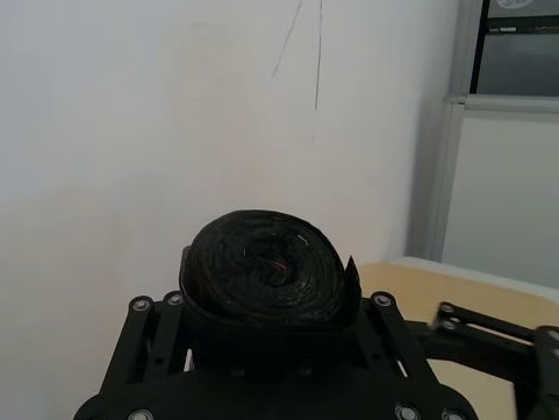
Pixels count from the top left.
Tell me if point (480,363) is nearer to the camera than 71 millimetres. True or false? False
Compute the depth of point (481,171) in camera coordinates. Reply in plain English. I'd say 913 millimetres.
Depth reading at point (187,340)? Reply in plain English. It's about 140 millimetres away.
Would you say point (444,11) or point (382,92) is farther from the camera? Reply in plain English. Point (444,11).
Please tell me the depth of point (149,90) as seen from the camera. Reply in plain English. Close to 230 millimetres.
How far is point (228,57) away from point (480,363)? Reply in plain English. Estimated: 218 millimetres.
distance point (481,171) and point (382,92)
Reply in plain English. They're about 426 millimetres apart.
